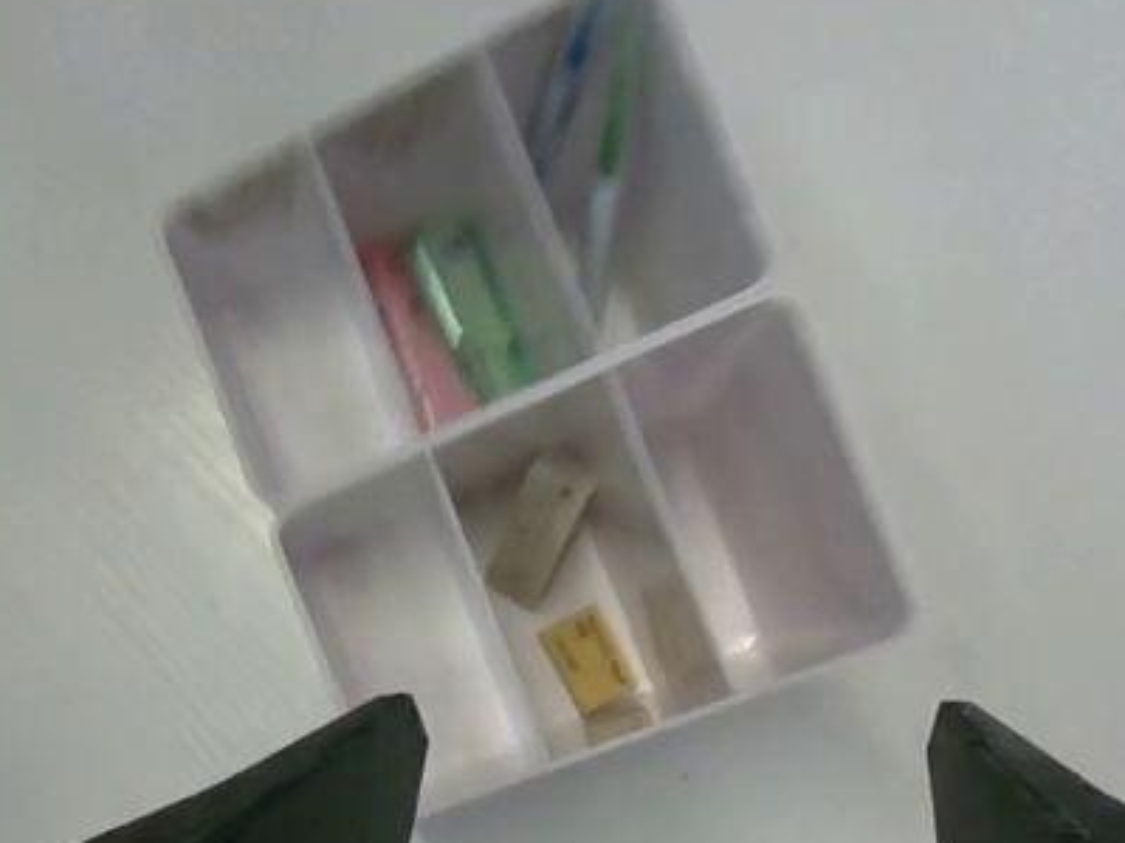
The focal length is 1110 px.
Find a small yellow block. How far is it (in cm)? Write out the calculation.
Position in the image: (590, 663)
Edges: (567, 621), (610, 700)
Size in pixels = sqrt((610 - 567)**2 + (700 - 621)**2) = 90 px
True size ~ 3.1 cm
Distance from the camera = focal length * true size / size in pixels = 1110 * 3.1 / 90 = 38.2 cm
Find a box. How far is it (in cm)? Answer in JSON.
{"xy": [728, 520], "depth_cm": 39.5}
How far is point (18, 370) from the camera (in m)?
0.367
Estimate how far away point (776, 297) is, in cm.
28.3
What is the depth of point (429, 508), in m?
0.322
